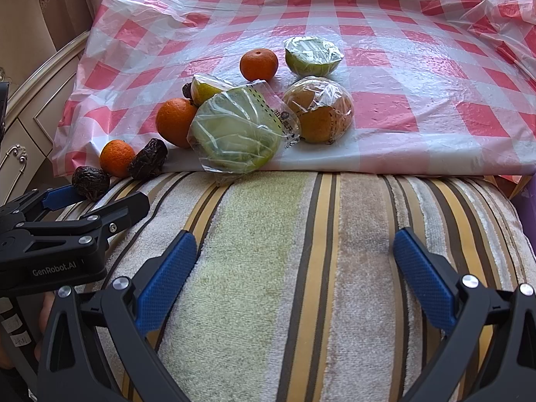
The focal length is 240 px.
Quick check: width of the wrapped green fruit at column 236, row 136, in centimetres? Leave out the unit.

5.9

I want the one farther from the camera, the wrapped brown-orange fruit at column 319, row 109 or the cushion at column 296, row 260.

wrapped brown-orange fruit

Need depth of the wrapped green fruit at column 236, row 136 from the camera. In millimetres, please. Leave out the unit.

151

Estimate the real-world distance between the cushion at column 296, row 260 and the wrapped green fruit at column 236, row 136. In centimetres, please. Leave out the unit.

8.8

